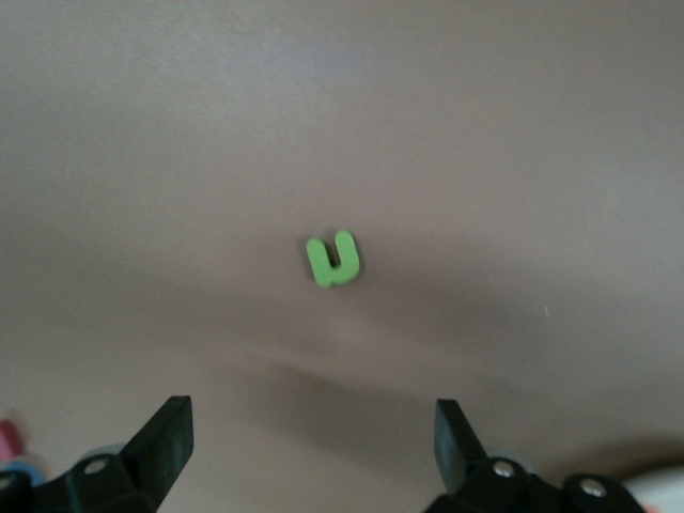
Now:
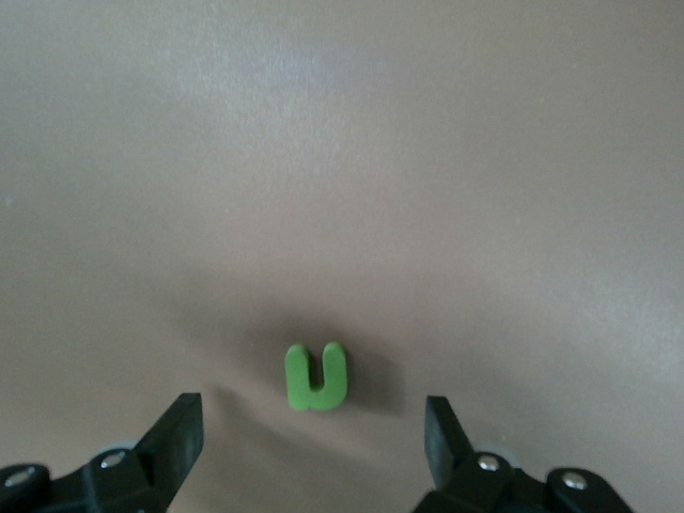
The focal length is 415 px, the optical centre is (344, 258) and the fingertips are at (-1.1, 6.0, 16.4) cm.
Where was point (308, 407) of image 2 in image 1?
[331, 282]
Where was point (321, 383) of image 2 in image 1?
[338, 262]
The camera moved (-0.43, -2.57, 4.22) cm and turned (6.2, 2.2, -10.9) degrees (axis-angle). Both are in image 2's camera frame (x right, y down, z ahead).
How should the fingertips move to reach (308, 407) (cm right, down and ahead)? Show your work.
Match in image 1: (331, 282)
Lens distortion: small
Without the rotation = (331, 282) rotated by (-6.2, -2.2, 10.9) degrees = (306, 323)
Shift in y = 323 - 407 = -84 px
Pixels from centre = 323 - 258 = 65 px
Depth = (focal length × move down - pixels from centre × move ahead) / shift = (415 × (-2.57) - 65 × 4.22) / (-84) = (-1066.55 - 274.3) / (-84) = -1340.85 / (-84) = 16.0 cm
Right of the camera = (x - centre x) × depth / focal length = (308 - 344) × 16.0 / 415 = -1.4 cm
Down from the camera = (y - centre y) × depth / focal length = (407 - 258) × 16.0 / 415 = 5.7 cm
Offset = (right, down, depth) - fingertips = (-1.4, 5.7, 16.0) - (-1.1, 6.0, 16.4) = (-0.3, -0.3, -0.4) cm
Between the fingers? yes
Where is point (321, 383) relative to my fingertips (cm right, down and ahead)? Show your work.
Match in image 1: (338, 262)
Lens distortion: small
Without the rotation = (338, 262) rotated by (-6.2, -2.2, 10.9) degrees = (317, 304)
Shift in y = 304 - 383 = -79 px
Pixels from centre = 304 - 258 = 46 px
Depth = (focal length × move down - pixels from centre × move ahead) / shift = (415 × (-2.57) - 46 × 4.22) / (-79) = (-1066.55 - 194.12) / (-79) = -1260.67 / (-79) = 16.0 cm
Right of the camera = (x - centre x) × depth / focal length = (321 - 344) × 16.0 / 415 = -0.9 cm
Down from the camera = (y - centre y) × depth / focal length = (383 - 258) × 16.0 / 415 = 4.8 cm
Offset = (right, down, depth) - fingertips = (-0.9, 4.8, 16.0) - (-1.1, 6.0, 16.4) = (0.2, -1.2, -0.4) cm
Between the fingers? maybe
